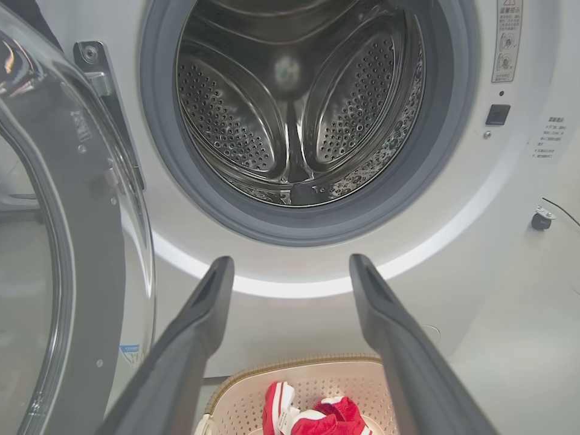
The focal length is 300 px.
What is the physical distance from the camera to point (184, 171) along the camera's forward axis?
1.003ft

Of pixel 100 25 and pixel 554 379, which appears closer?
pixel 100 25

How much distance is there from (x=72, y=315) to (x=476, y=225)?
41.2 cm

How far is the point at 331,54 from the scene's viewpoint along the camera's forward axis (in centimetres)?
55.8

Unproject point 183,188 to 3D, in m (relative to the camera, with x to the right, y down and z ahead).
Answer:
(-0.113, -0.030, 0.313)

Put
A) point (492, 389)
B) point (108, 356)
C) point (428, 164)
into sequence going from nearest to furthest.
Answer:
1. point (108, 356)
2. point (428, 164)
3. point (492, 389)

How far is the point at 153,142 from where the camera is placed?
29.1cm

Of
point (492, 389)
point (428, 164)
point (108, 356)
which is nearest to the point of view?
point (108, 356)

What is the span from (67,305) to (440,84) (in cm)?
37.1

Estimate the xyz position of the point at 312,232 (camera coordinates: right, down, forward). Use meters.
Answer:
(0.027, 0.020, 0.356)

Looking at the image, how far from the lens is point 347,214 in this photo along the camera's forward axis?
0.359m

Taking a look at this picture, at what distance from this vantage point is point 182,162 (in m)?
0.301

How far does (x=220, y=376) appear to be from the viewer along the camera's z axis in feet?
1.534

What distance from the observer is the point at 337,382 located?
0.411 metres

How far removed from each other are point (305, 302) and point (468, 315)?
271 millimetres

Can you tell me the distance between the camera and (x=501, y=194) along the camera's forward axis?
0.337 m

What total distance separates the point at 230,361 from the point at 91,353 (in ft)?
0.904

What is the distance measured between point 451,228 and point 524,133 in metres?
0.126

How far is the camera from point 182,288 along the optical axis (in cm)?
35.7

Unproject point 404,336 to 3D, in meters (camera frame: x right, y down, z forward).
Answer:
(0.027, 0.028, 0.068)

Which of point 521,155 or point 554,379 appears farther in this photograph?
point 554,379

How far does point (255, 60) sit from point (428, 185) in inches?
16.65

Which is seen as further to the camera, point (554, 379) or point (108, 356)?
point (554, 379)
